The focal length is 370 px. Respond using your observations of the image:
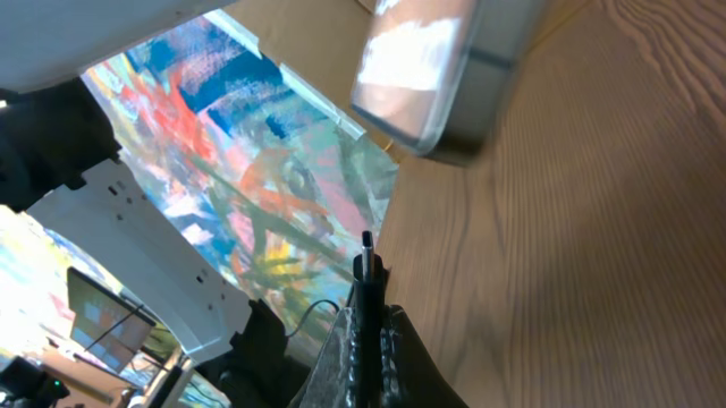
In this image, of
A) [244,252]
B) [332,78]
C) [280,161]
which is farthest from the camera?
[244,252]

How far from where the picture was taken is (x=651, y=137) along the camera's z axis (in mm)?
303

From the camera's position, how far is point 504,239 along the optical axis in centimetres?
37.7

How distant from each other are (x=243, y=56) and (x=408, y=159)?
432 millimetres

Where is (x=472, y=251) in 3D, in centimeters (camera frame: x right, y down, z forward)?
(12.7, 5.5, 41.3)

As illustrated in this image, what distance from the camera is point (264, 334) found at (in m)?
0.39

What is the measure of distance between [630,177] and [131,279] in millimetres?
420

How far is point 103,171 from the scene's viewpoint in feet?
1.00

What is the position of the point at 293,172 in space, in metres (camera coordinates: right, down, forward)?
(-0.180, -0.080, 1.000)

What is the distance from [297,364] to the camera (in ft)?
1.35

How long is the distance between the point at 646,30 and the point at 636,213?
259 millimetres

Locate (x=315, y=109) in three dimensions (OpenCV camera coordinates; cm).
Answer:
(-10.1, -21.5, 84.9)

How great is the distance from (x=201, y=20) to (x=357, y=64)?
0.35m

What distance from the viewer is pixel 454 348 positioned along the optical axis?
0.34 meters

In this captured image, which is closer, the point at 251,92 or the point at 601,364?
the point at 601,364

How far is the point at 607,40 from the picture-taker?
0.45 m

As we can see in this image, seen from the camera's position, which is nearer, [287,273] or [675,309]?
[675,309]

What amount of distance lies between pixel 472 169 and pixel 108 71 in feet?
3.14

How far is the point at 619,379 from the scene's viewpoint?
21.4 centimetres

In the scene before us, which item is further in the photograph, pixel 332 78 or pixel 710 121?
pixel 332 78

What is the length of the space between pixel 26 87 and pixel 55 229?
0.11 metres

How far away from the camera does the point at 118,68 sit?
0.93 metres

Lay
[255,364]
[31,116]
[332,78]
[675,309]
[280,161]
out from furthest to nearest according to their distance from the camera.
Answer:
1. [280,161]
2. [332,78]
3. [255,364]
4. [31,116]
5. [675,309]
